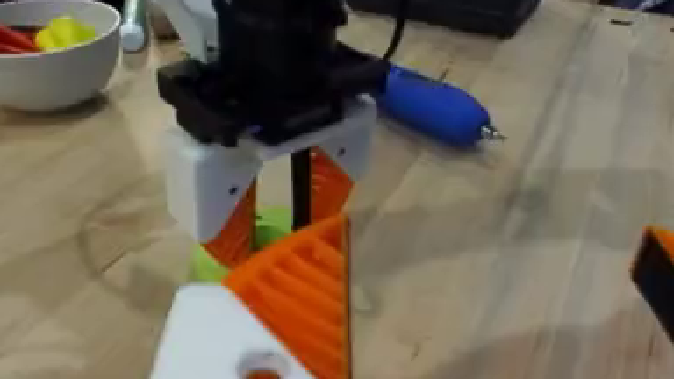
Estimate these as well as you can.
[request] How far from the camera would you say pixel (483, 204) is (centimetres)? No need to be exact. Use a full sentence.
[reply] The camera is separated from pixel (483, 204) by 49 cm.
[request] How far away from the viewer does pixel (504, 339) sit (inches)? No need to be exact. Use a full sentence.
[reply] The depth of pixel (504, 339) is 15 in.
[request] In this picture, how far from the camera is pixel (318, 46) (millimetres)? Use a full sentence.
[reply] Looking through the camera, pixel (318, 46) is about 297 mm away.
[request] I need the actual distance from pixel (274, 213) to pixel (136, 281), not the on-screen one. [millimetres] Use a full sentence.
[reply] Pixel (274, 213) and pixel (136, 281) are 102 mm apart.
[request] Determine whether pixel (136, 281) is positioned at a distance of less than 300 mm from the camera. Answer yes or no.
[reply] No.
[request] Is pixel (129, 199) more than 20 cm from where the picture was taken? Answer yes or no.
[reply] Yes.
